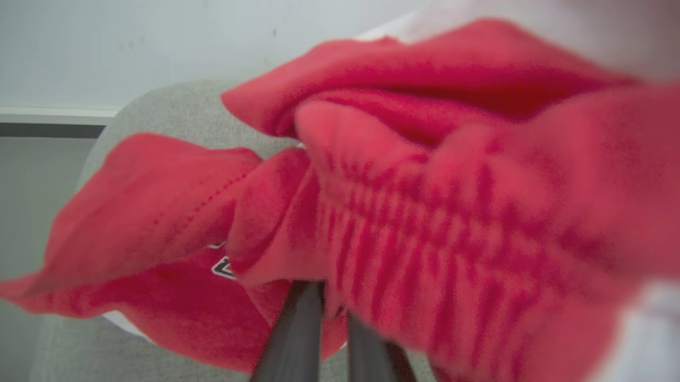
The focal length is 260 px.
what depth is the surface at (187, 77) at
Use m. 0.404 metres or so.
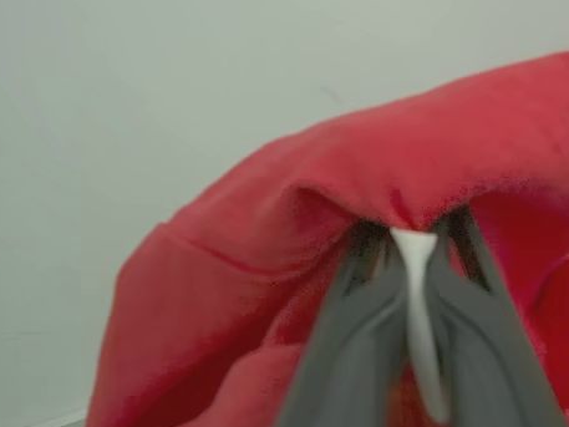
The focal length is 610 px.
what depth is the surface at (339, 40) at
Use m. 0.705 metres or so.
